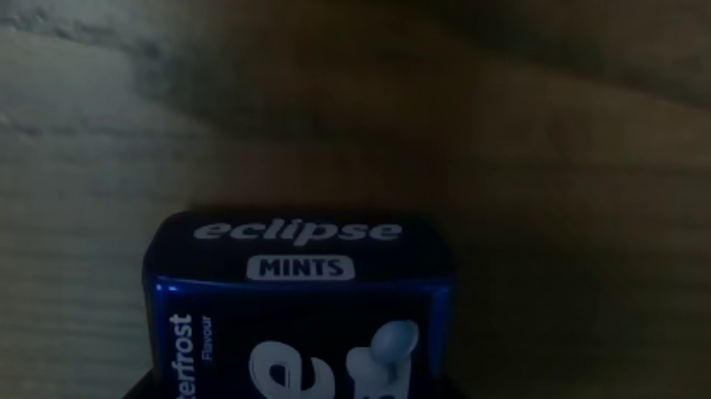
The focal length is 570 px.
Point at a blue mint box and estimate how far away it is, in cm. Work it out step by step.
Location: (301, 294)
Edges: (154, 354), (442, 354)
Apparent size = 442 - 154 = 288 px
Physical size ≈ 3.8 cm
Depth = focal length · physical size / apparent size = 570 · 3.8 / 288 = 7.5 cm
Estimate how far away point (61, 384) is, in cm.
10.3
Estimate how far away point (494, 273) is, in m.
0.096
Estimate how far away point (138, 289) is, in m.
0.096
